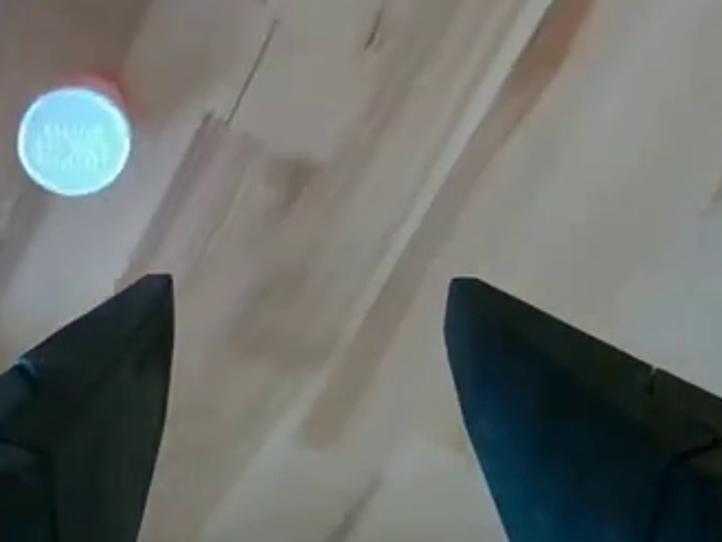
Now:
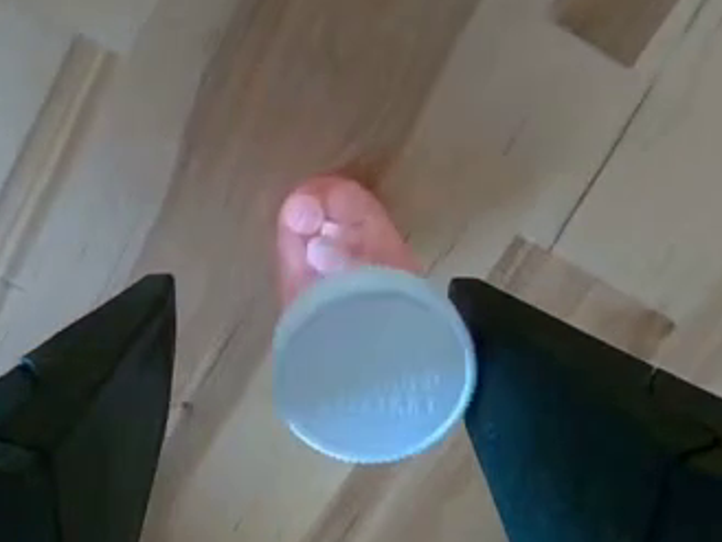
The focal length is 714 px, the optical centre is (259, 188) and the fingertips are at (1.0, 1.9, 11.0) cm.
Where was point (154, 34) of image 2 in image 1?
out of view
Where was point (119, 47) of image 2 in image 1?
out of view
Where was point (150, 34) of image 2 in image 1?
out of view
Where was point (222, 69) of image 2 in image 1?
[5, 7]
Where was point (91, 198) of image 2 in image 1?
out of view
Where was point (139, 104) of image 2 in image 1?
out of view
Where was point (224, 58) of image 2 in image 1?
out of view
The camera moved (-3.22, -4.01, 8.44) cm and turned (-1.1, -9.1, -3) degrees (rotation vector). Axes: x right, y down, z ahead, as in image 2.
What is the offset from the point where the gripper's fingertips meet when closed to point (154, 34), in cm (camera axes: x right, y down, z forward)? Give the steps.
Match in image 1: out of view, so can't triangulate
Depth ≈ 14.1 cm
Right of the camera = (x − centre x) × depth ÷ focal length = (154 − 259) × 14.1 ÷ 714 = -2.1 cm
Down from the camera = (y − centre y) × depth ÷ focal length = (34 − 188) × 14.1 ÷ 714 = -3.0 cm
From the fingertips = (right, down, depth) − fingertips = (-2.1, -3.0, 14.1) − (1.0, 1.9, 11.0) = (-3.1, -4.9, 3.1) cm
Between the fingers? no
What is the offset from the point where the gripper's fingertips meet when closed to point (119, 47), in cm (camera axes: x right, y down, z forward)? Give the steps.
Match in image 1: out of view, so can't triangulate
Depth ≈ 14.2 cm
Right of the camera = (x − centre x) × depth ÷ focal length = (119 − 259) × 14.2 ÷ 714 = -2.8 cm
Down from the camera = (y − centre y) × depth ÷ focal length = (47 − 188) × 14.2 ÷ 714 = -2.8 cm
From the fingertips = (right, down, depth) − fingertips = (-2.8, -2.8, 14.2) − (1.0, 1.9, 11.0) = (-3.8, -4.7, 3.2) cm
Between the fingers? no
